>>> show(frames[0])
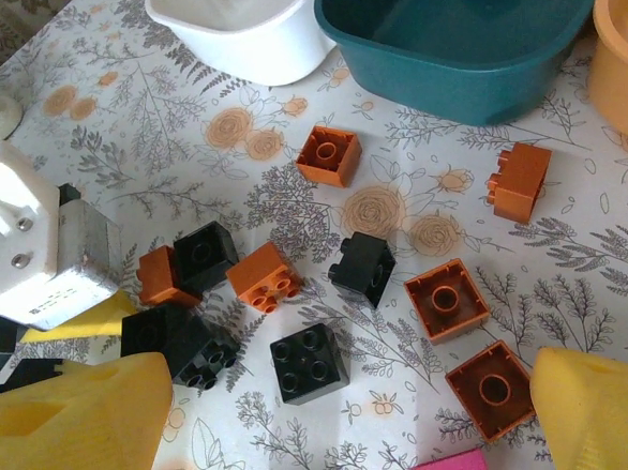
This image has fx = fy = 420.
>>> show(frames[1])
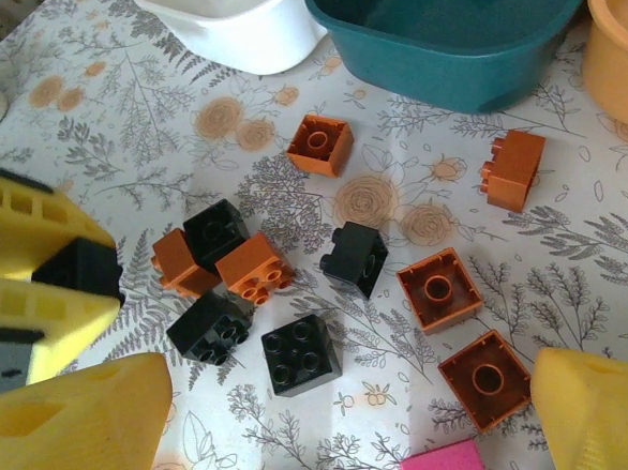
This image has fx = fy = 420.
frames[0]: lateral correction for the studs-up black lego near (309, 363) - 19 mm left
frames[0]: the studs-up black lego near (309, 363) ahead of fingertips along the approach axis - 90 mm
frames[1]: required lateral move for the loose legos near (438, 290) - right
